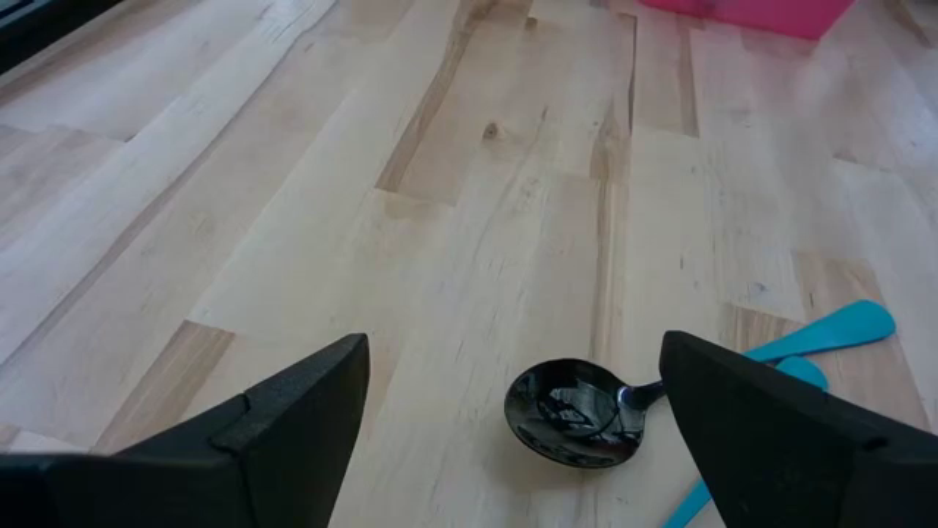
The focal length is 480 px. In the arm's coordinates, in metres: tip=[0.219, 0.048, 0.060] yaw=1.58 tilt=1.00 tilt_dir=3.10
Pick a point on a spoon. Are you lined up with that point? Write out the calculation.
Spoon: pixel (575, 411)
Spot straight below the gripper: (482, 451)
Error right in the image ≈ 0.029 m
Error up in the image ≈ 0.007 m
Image right, in the arm's axes = (cos(yaw), sin(yaw)) = (cos(1.58), sin(1.58)) = (-0.009, 1.000)
Image up, in the arm's axes = (-sin(yaw), cos(yaw)) = (-1.000, -0.009)
Move = error right * image right + error up * image up = 0.029 * (-0.009, 1.000) + 0.007 * (-1.000, -0.009) = (-0.007, 0.029) m
Target = tip + move = (0.219, 0.048) + (-0.007, 0.029) = (0.212, 0.077) m
Length of the move = sqrt((-0.007)^2 + 0.029^2) = 0.030 m
Lined up (within 0.02 m)? 0.030 >= 0.02, so no
